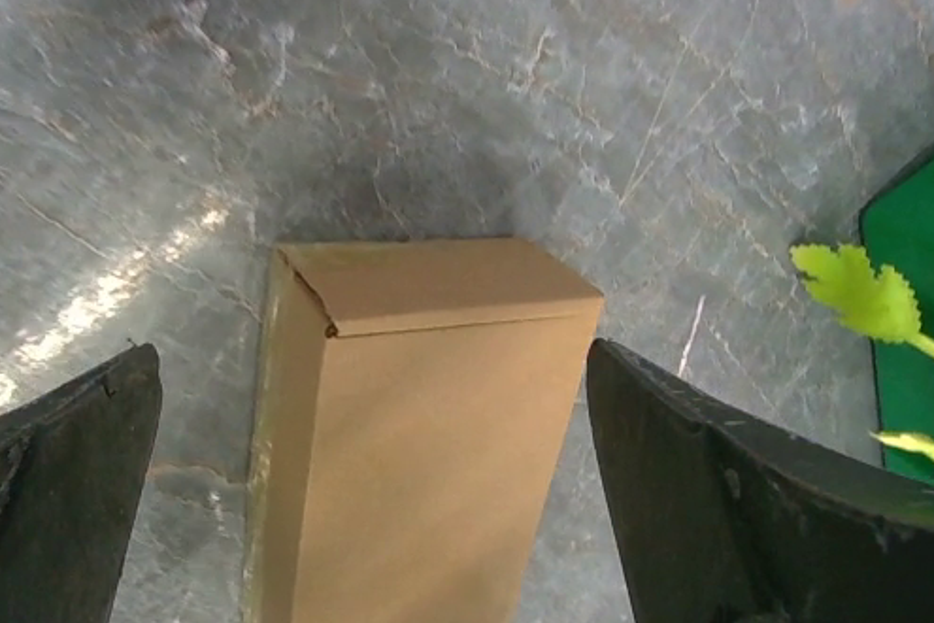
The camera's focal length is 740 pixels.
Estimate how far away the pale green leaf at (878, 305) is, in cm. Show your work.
True span: about 5.6 cm
Edges: (813, 245), (914, 339)
Apparent span = sqrt((914 - 813)^2 + (339 - 245)^2) = 138 px
Depth = focal length * true span / apparent span = 740 * 5.6 / 138 = 30.0 cm
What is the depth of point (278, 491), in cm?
24.1
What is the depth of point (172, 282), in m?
0.228
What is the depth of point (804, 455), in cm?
9.0
